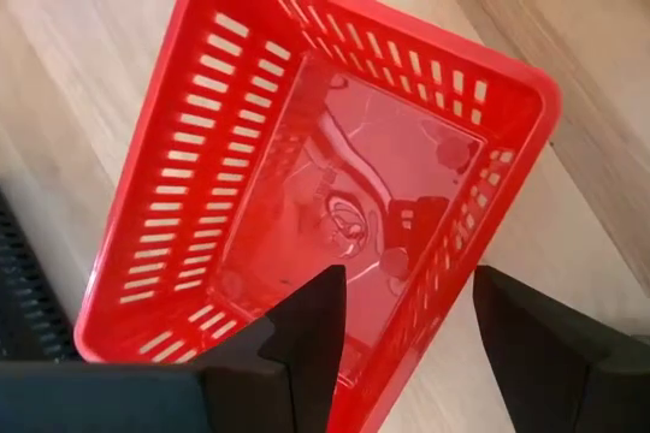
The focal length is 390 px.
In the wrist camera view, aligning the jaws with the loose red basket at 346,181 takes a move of 0.023 m left and 0.012 m up.
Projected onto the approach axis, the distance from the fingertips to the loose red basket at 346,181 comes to 0.074 m.
